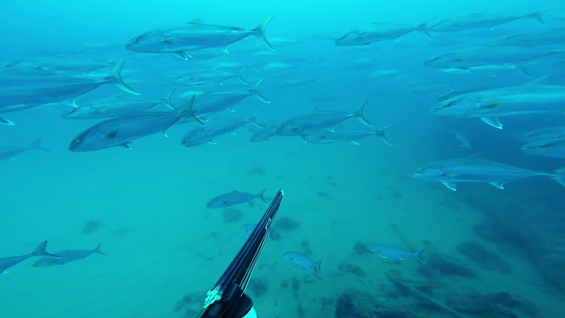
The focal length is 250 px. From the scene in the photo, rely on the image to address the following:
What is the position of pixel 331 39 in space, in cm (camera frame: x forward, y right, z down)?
(1268, 251, -608)

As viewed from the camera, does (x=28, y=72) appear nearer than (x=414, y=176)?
No

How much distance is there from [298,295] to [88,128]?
4.50m

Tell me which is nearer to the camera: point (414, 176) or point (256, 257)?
point (256, 257)

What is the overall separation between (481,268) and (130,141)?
6932 millimetres

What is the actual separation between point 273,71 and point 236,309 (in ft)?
42.8

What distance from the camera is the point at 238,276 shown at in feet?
4.04

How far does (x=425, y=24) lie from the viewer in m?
6.03

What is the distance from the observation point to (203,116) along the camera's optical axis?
5164mm

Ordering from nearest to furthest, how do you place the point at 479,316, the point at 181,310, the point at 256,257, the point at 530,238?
the point at 256,257 → the point at 479,316 → the point at 181,310 → the point at 530,238

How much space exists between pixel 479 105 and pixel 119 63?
553 centimetres

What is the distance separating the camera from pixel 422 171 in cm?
402

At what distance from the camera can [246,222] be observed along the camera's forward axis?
7863mm

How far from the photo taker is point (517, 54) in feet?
17.4

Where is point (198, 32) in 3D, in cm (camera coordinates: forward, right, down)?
(391, -132, -200)

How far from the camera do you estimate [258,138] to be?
689cm

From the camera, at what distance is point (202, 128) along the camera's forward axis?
202 inches

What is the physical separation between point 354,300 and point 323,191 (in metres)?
5.05

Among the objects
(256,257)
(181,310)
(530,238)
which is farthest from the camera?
(530,238)

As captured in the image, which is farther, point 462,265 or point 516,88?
point 462,265

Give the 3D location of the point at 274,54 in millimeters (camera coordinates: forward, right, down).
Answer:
(26938, -886, -11327)

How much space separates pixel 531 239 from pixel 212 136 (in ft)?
25.4

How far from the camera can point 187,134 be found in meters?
5.28
